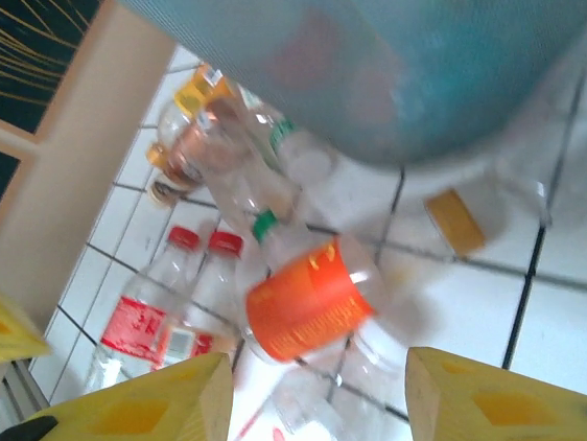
Between pixel [117, 26] and pixel [563, 217], how far is it, in m? Answer: About 0.724 metres.
Based on this photo, what's the distance between pixel [240, 189] and pixel [89, 72], in m? Answer: About 0.487 metres.
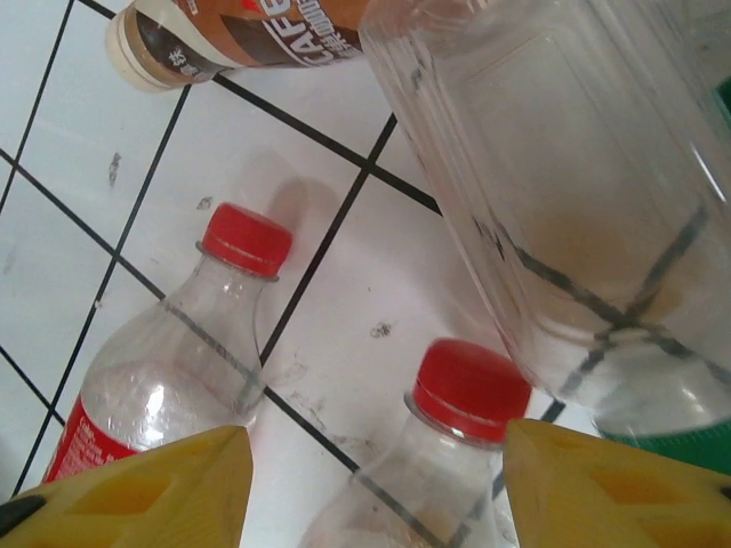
Between pixel [382, 506] and pixel [507, 188], how far is it, in m? Answer: About 0.123 metres.
Based on this photo, what's the distance between pixel [218, 225] and pixel [162, 194], in m? Answer: About 0.072 metres.
